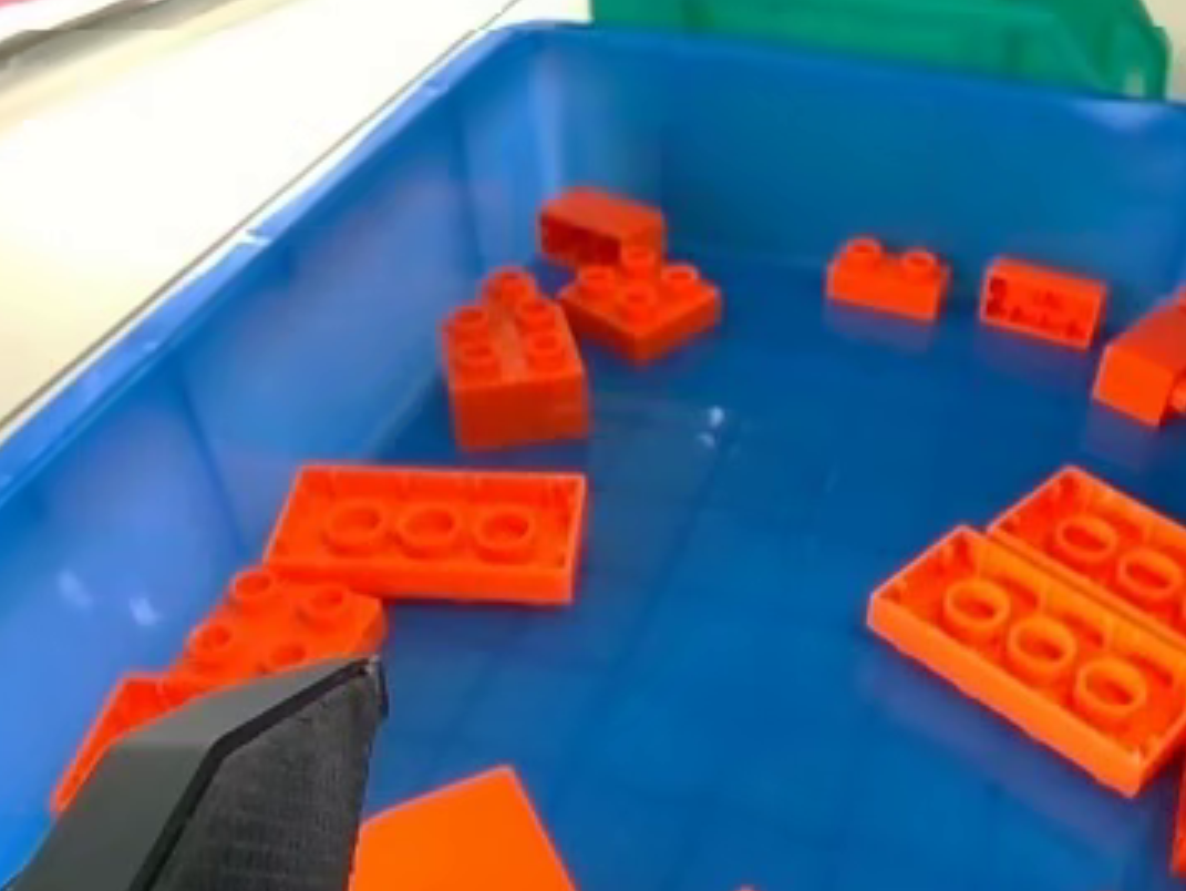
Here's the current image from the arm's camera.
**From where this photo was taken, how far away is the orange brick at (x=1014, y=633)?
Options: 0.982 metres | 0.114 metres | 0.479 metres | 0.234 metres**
0.234 metres

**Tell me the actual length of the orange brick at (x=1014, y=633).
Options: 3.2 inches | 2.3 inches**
2.3 inches

